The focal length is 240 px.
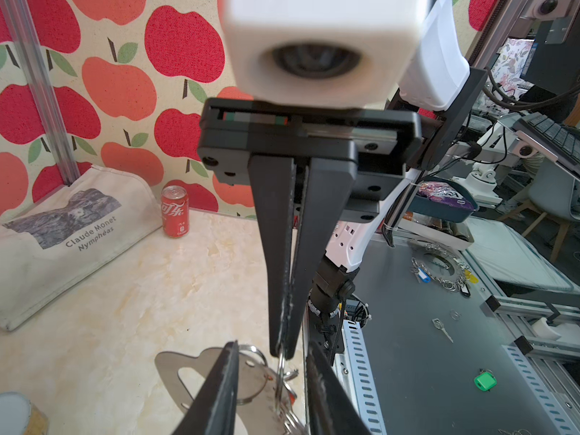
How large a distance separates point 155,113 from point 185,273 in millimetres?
410

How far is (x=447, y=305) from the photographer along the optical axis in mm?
655

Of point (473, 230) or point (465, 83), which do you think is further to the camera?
point (473, 230)

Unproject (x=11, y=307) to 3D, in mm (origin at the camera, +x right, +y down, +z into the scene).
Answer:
(-469, 142, 375)

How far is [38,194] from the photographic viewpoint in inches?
24.75

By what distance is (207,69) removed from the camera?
0.569m

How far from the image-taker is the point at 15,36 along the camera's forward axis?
1.643ft

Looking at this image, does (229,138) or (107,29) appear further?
(107,29)

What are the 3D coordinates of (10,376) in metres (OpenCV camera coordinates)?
(-0.420, 0.223, 0.336)

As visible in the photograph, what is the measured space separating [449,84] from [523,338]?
0.603 m

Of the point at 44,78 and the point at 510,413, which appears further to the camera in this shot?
the point at 44,78

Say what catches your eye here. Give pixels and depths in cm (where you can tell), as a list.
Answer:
- keyring (175, 363)
- canvas bag (41, 241): 42.2 cm
- red cola can (174, 211): 56.3 cm

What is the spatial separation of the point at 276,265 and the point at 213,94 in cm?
61.9

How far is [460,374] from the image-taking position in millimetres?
521

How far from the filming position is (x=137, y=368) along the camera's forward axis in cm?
38.5

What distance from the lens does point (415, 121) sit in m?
0.111

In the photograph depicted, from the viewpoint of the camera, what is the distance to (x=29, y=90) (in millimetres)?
558

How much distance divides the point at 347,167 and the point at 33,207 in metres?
0.899
